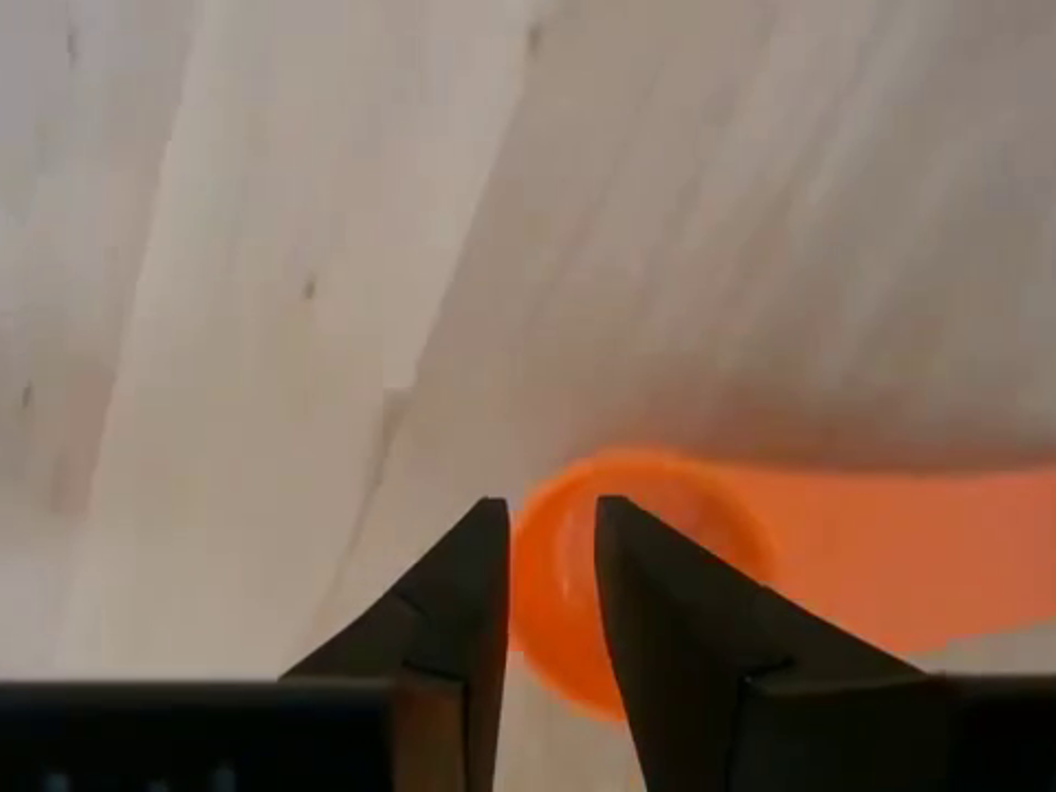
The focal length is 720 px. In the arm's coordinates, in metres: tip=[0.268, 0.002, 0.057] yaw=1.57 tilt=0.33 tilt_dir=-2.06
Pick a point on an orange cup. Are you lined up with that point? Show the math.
Orange cup: pixel (727, 524)
Where the gripper would land: (618, 429)
Gap right in the picture ≈ 0.026 m
Gap up in the picture ≈ -0.013 m
Picture right, in the arm's axes = (cos(yaw), sin(yaw)) = (cos(1.57), sin(1.57)) = (0.001, 1.000)
Picture up, in the arm's axes = (-sin(yaw), cos(yaw)) = (-1.000, 0.001)
Move = gap right * picture right + gap up * picture up = 0.026 * (0.001, 1.000) + (-0.013) * (-1.000, 0.001) = (0.013, 0.026) m
New position = tip + move = (0.268, 0.002) + (0.013, 0.026) = (0.281, 0.028) m
Distance to move = sqrt(0.013^2 + 0.026^2) = 0.029 m
Lined up (within 0.02 m)? 0.029 >= 0.02, so no
